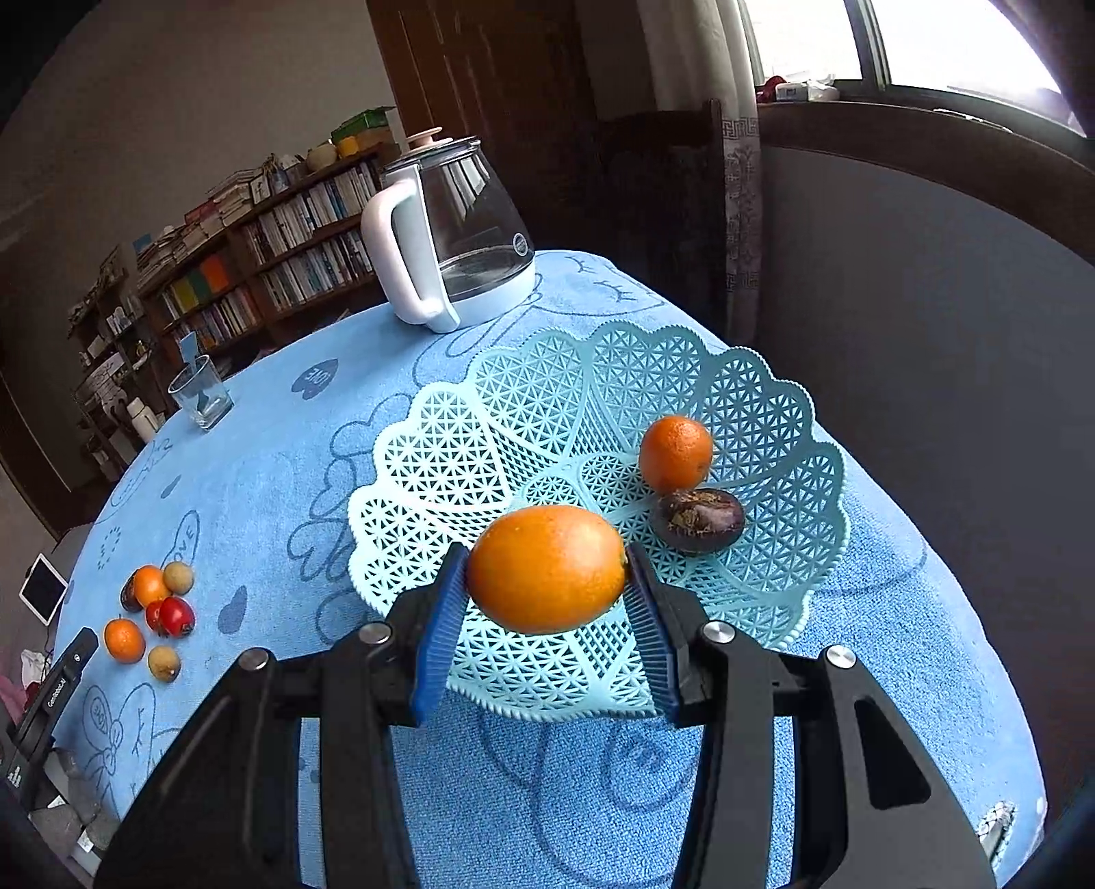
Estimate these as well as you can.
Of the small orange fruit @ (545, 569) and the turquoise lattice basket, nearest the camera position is the small orange fruit.
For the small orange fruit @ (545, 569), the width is 4.2 cm.
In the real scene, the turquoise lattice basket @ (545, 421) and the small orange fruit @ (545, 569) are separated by 15.7 cm, point to point.
